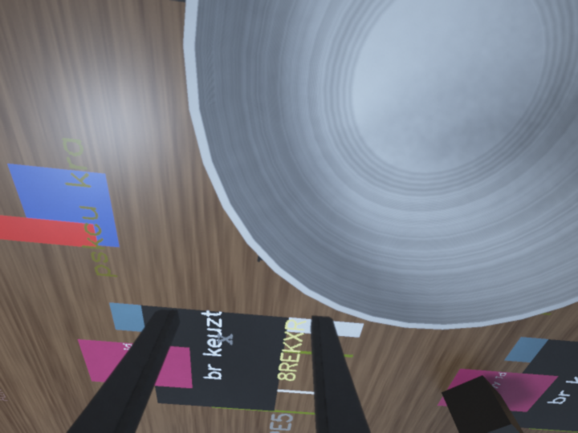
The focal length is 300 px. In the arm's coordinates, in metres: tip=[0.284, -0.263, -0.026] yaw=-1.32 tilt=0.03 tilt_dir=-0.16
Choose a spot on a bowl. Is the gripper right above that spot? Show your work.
Bowl: pixel (396, 150)
Where the gripper would land: (258, 238)
Offset right in the picture ≈ 0.062 m
Offset up in the picture ≈ 0.023 m
Picture right, in the arm's axes = (cos(yaw), sin(yaw)) = (cos(-1.32), sin(-1.32)) = (0.248, -0.969)
Picture up, in the arm's axes = (-sin(yaw), cos(yaw)) = (0.969, 0.248)
Move = offset right × picture right + offset up × picture up = 0.062 × (0.248, -0.969) + 0.023 × (0.969, 0.248) = (0.038, -0.054) m
Goal = tip + move = (0.284, -0.263) + (0.038, -0.054) = (0.322, -0.317) m
Distance to move = √(0.038² + (-0.054)²) = 0.066 m
Lined up (within 0.02 m)? 0.066 ≥ 0.02, so no
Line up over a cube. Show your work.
Cube: pixel (479, 408)
Where the gripper would land: (258, 238)
Offset right in the picture ≈ 0.156 m
Offset up in the picture ≈ -0.159 m
Picture right, in the arm's axes = (cos(yaw), sin(yaw)) = (cos(-1.32), sin(-1.32)) = (0.248, -0.969)
Picture up, in the arm's axes = (-sin(yaw), cos(yaw)) = (0.969, 0.248)
Move = offset right × picture right + offset up × picture up = 0.156 × (0.248, -0.969) + (-0.159) × (0.969, 0.248) = (-0.115, -0.191) m
Goal = tip + move = (0.284, -0.263) + (-0.115, -0.191) = (0.169, -0.454) m
Distance to move = √((-0.115)² + (-0.191)²) = 0.223 m
Lined up to begin with (within 0.02 m)? 0.223 ≥ 0.02, so no
